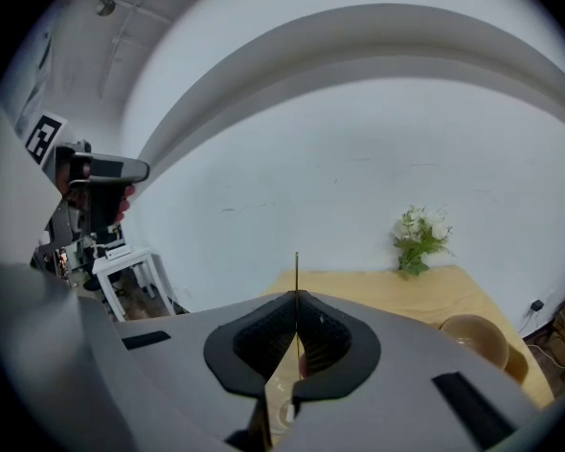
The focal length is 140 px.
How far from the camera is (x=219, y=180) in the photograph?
0.597m

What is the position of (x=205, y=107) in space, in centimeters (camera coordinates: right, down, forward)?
(-36.0, -53.1, 50.5)

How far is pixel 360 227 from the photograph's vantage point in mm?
403

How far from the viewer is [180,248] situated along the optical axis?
0.902 metres

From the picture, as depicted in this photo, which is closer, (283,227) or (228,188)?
(283,227)

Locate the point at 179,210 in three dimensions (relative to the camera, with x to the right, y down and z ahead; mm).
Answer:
(-641, -93, 800)

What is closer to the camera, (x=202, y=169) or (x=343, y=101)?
(x=343, y=101)

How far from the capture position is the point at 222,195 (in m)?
0.610

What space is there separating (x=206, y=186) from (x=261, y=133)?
371 millimetres

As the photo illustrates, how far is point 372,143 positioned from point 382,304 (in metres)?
0.433

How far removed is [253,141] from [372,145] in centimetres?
40.3

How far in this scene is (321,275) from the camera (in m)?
0.478

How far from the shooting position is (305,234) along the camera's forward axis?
490 millimetres

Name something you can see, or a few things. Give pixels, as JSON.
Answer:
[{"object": "thin spoon handle", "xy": [296, 274]}, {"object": "cup", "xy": [283, 409]}]

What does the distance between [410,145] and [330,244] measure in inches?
15.23

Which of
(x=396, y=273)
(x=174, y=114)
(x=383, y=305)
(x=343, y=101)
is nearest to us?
(x=383, y=305)

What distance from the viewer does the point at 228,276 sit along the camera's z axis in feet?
2.406

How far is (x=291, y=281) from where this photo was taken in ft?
1.570
